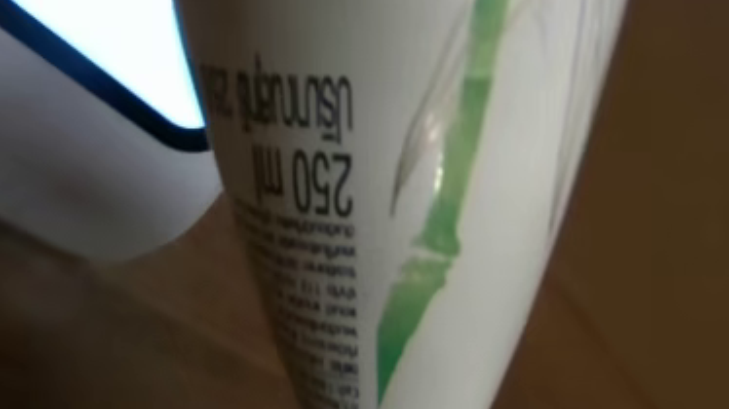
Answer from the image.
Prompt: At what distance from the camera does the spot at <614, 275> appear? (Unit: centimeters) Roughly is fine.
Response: 39 centimeters

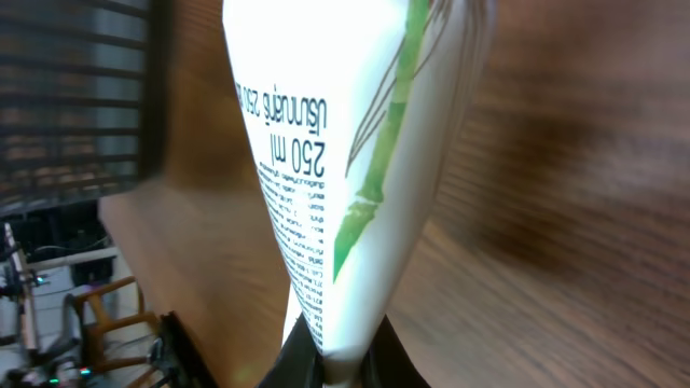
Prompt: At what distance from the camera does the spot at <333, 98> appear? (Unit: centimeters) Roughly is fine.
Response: 5 centimeters

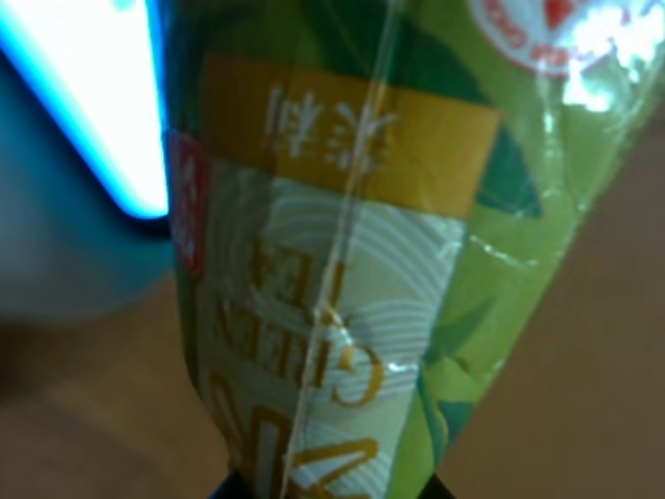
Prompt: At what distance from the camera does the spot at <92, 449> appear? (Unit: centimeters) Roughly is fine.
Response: 16 centimeters

